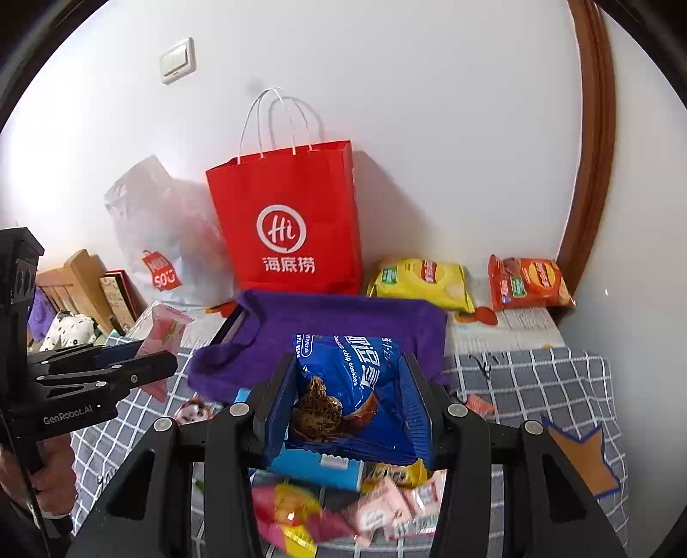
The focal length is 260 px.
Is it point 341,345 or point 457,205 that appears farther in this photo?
point 457,205

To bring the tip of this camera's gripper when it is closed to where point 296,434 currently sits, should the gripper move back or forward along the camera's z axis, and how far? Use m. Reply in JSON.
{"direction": "back", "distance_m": 0.036}

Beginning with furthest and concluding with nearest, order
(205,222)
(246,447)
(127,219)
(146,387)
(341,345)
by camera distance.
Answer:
(205,222), (127,219), (146,387), (341,345), (246,447)

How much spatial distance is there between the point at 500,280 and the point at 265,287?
0.44 meters

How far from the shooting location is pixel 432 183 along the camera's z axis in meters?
0.42

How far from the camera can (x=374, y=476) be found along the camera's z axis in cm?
21.8

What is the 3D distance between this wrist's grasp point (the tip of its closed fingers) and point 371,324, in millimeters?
297

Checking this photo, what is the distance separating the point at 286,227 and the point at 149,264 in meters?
0.31

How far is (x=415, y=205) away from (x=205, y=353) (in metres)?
0.43

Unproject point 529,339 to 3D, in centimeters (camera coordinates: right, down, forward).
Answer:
(30.3, 7.9, 36.5)

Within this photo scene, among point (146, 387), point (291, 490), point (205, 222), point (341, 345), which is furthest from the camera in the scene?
point (205, 222)

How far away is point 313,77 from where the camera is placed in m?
0.32

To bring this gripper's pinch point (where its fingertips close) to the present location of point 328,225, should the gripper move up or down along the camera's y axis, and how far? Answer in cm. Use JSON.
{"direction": "up", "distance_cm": 13.4}

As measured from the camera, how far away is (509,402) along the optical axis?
28.1 centimetres

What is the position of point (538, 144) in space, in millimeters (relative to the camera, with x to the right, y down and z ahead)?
(346, -268, 334)

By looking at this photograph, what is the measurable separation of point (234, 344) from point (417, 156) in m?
0.43

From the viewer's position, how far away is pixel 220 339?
0.39 metres

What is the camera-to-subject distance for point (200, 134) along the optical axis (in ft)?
1.27

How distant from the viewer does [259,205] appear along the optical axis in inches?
14.80

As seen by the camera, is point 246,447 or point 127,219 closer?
point 246,447

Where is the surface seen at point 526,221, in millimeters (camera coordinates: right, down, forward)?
(357, -142, 433)

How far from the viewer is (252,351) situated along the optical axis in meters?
0.39

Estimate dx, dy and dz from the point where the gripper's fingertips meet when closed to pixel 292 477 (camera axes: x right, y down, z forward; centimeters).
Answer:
(-5.4, 13.9, 7.2)

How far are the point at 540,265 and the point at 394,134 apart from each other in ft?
1.25

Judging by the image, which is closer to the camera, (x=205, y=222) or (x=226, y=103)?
(x=226, y=103)

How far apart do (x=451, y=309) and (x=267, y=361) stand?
1.026 ft

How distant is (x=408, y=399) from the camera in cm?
9.1
